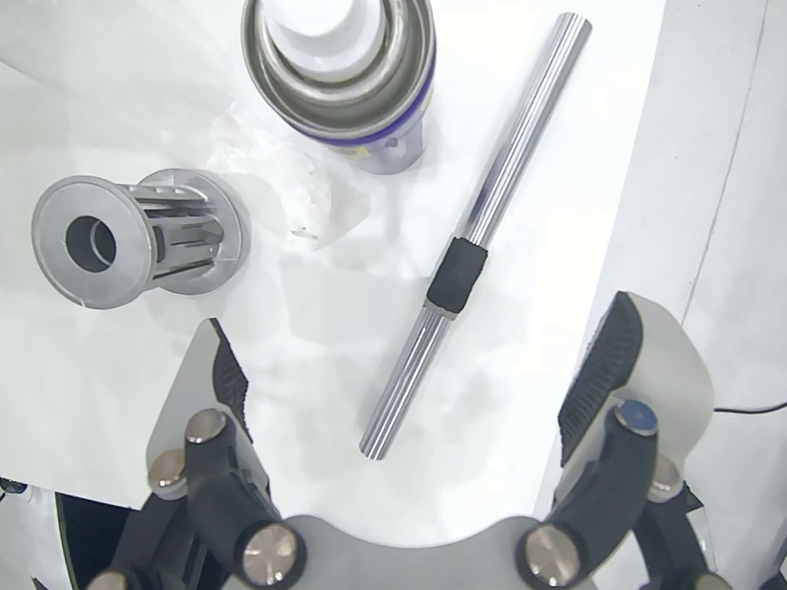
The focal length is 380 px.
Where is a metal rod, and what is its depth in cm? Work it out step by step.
Location: (479, 237)
Edges: (369, 457), (580, 15)
Span in pixels = √((580 − 369)² + (457 − 15)²) = 490 px
Actual span ≈ 23.5 cm
Distance from the camera = focal length × actual span ÷ span in pixels = 380 × 23.5 ÷ 490 = 18.2 cm
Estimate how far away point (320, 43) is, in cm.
6.9
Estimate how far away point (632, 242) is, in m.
0.785
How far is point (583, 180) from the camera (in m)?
0.183
